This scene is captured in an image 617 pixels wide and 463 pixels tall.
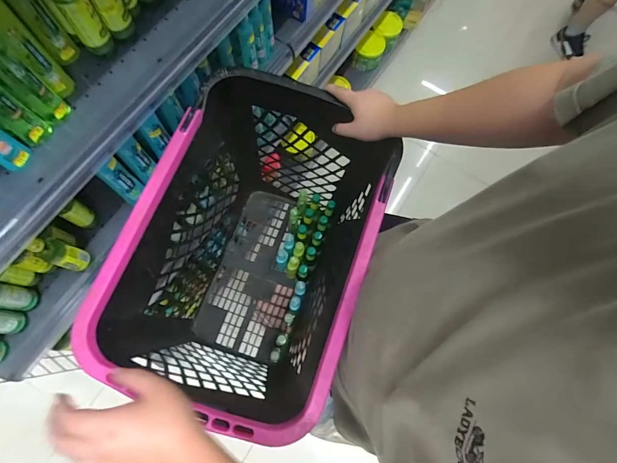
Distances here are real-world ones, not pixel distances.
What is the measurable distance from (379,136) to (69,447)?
0.565 metres

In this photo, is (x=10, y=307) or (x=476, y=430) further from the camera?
(x=10, y=307)

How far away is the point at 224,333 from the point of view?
90.6 cm

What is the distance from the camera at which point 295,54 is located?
2.794ft

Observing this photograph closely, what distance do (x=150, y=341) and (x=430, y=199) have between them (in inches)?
33.28

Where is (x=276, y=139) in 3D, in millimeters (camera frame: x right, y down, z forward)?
(-72, -206, 763)

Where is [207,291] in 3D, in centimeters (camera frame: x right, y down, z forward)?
(-27.9, 16.4, 92.9)

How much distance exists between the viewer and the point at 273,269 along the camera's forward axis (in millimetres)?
964

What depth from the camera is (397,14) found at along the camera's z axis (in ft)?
5.002

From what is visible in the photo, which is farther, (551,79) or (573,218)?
(551,79)

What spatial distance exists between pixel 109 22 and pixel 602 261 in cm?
59.8

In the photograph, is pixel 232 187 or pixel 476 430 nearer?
pixel 476 430

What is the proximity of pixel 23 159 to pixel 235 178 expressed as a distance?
0.461 metres

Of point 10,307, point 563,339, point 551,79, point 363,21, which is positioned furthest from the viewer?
point 363,21

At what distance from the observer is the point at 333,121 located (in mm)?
672

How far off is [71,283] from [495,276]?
0.729 meters

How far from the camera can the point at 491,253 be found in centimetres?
26.6

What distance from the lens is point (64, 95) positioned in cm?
47.0

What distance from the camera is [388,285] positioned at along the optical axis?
14.68 inches

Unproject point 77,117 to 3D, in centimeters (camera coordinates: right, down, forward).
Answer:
(-33.2, -16.4, 48.1)

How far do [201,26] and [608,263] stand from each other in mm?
598

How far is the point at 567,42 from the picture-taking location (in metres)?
1.777

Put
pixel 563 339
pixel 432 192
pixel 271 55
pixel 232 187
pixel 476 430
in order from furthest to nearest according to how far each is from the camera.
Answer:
pixel 432 192
pixel 232 187
pixel 271 55
pixel 476 430
pixel 563 339
